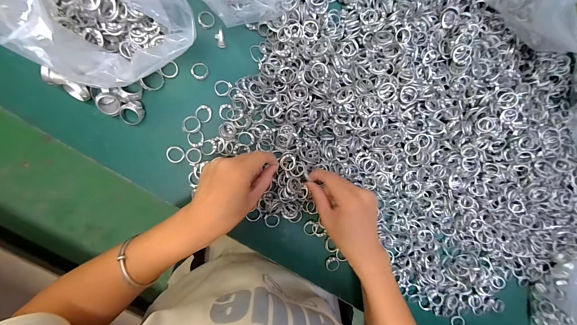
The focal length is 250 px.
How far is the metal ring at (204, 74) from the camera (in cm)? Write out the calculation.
Edge pixels: (190, 71), (209, 71)
Physical size ~ 2.4 cm
Apparent size = 209 - 190 = 19 px
Depth = focal length * physical size / apparent size = 250 * 2.4 / 19 = 31.6 cm
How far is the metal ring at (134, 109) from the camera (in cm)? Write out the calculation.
Edge pixels: (118, 112), (145, 112)
Physical size ~ 3.2 cm
Apparent size = 145 - 118 = 27 px
Depth = focal length * physical size / apparent size = 250 * 3.2 / 27 = 29.6 cm
